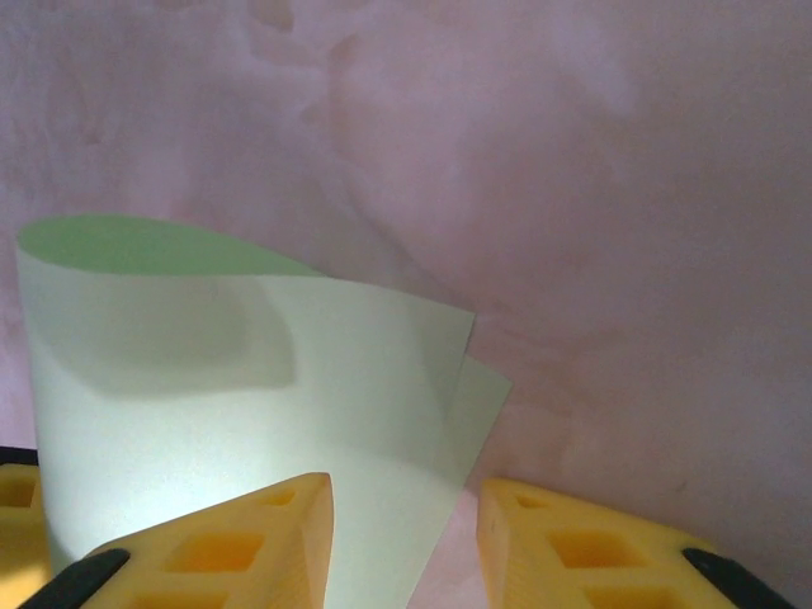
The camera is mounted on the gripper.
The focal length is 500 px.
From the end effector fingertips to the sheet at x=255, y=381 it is 0.04 meters.
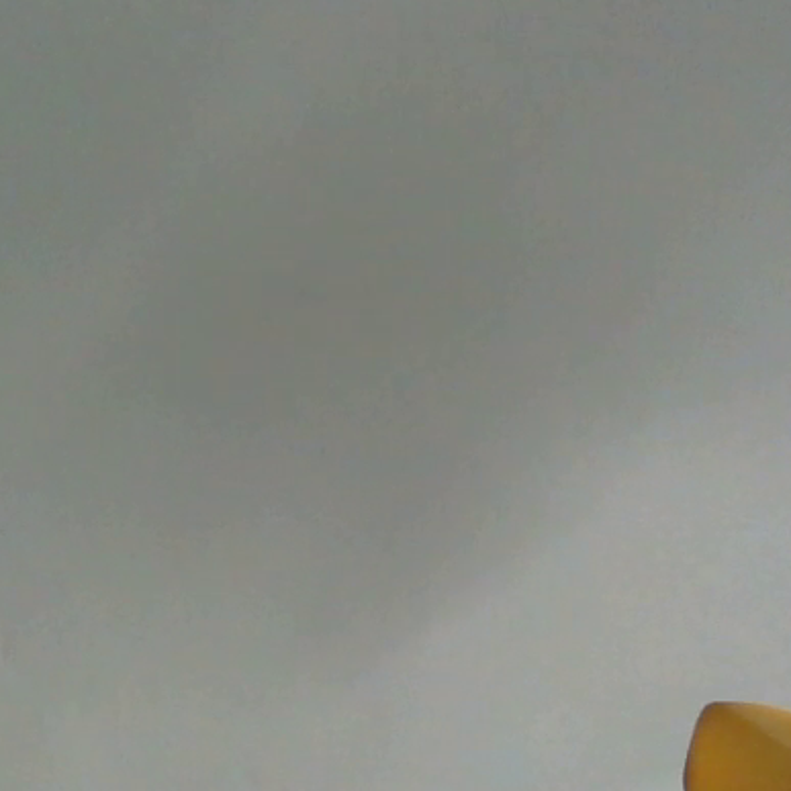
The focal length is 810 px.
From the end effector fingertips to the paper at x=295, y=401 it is 0.05 meters.
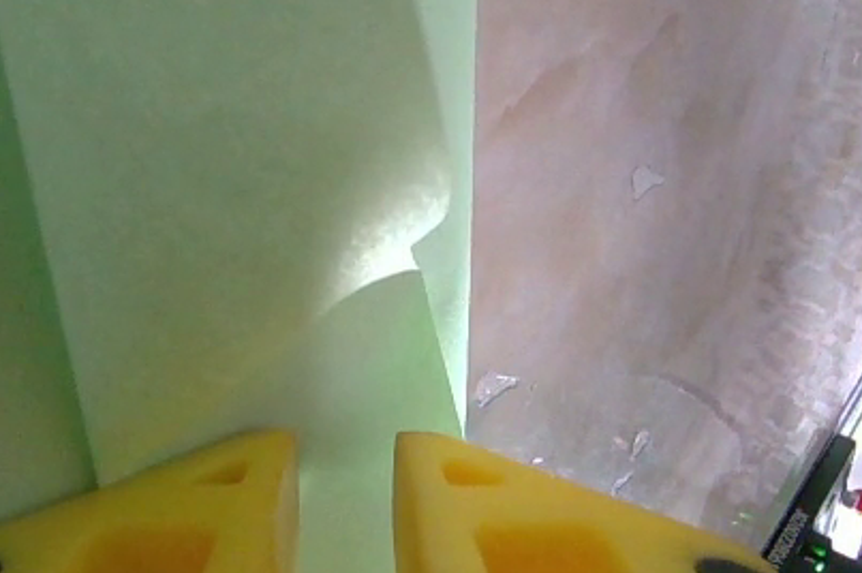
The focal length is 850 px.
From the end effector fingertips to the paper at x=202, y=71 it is 0.05 meters.
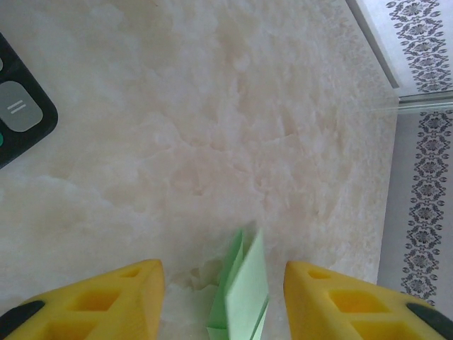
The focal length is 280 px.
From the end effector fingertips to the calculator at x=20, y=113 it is 0.13 meters.
